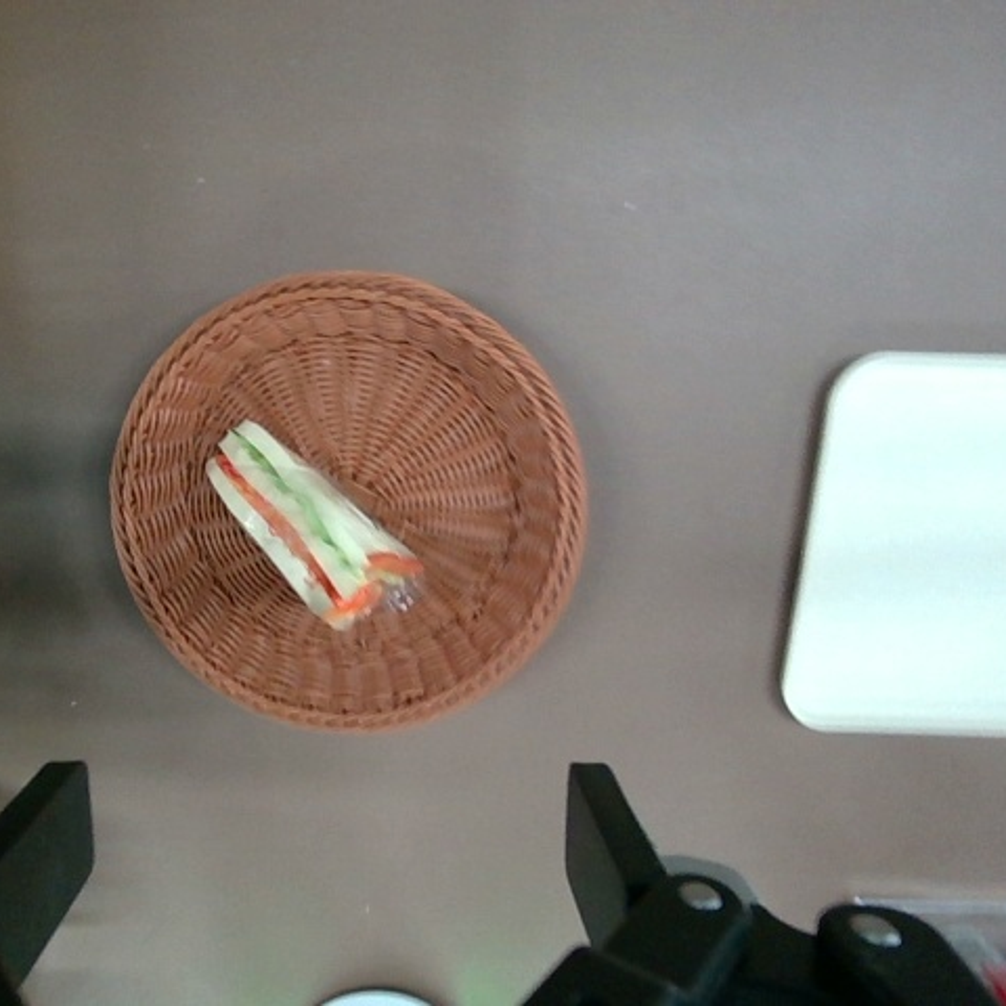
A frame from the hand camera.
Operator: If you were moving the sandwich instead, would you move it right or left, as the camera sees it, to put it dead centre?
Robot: right
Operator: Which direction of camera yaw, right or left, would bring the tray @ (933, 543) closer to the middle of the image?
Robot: right
